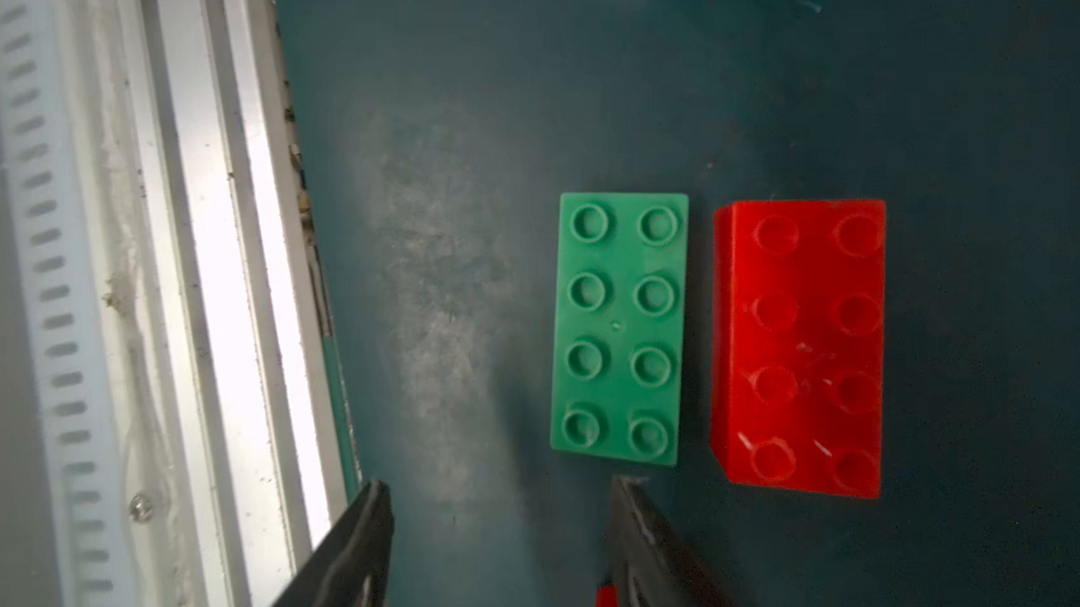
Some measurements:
(1) Quick check: width of the green brick at column 619, row 327?
(1) 32 mm
(2) 15 mm
(3) 67 mm
(4) 143 mm
Solution: 1
(2) How far back from the lens is the red brick at column 799, row 346?
(1) 249 mm
(2) 96 mm
(3) 154 mm
Solution: 2
(3) If I'm looking through this camera, how far away is the green brick at column 619, row 327?
(1) 197 mm
(2) 34 mm
(3) 61 mm
(4) 110 mm
Solution: 4
